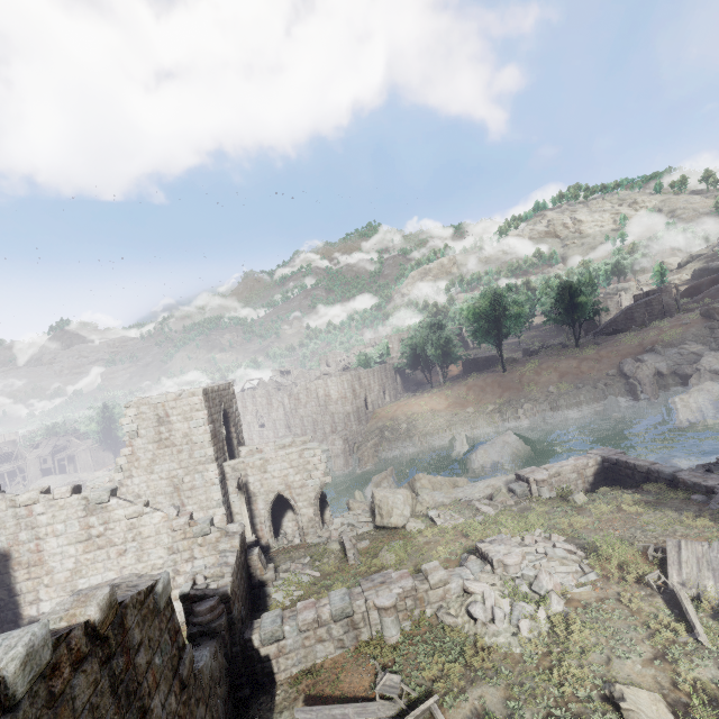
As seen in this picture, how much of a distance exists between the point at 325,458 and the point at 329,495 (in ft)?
52.6

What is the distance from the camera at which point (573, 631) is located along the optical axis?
998cm

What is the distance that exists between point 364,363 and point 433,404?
30372mm

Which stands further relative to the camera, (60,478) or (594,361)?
(60,478)

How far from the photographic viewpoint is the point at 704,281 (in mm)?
61875

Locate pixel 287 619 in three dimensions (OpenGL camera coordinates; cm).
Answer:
(-234, -838, -1159)

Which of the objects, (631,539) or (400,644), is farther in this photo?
(631,539)

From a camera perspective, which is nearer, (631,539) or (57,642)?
(57,642)

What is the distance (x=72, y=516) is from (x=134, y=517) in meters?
2.28

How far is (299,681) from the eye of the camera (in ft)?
35.9

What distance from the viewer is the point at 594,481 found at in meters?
19.7

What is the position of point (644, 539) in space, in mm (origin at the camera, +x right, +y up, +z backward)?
(10466, -6626, -13211)

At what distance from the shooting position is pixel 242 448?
79.2 feet

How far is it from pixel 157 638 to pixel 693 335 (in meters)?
55.1

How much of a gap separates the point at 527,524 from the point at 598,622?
5.77 metres

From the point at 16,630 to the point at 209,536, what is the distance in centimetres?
1280

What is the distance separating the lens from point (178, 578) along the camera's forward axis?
15188mm

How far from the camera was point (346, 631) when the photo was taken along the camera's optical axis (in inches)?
463

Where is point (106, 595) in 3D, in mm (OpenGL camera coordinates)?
(-3678, -3433, -5219)

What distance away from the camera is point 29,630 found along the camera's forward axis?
12.7 feet

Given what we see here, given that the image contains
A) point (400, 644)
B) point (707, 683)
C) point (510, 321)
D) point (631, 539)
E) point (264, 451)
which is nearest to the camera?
point (707, 683)

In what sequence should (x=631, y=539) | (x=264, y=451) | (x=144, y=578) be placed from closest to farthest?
1. (x=144, y=578)
2. (x=631, y=539)
3. (x=264, y=451)

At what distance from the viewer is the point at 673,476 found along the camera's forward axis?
16391 millimetres
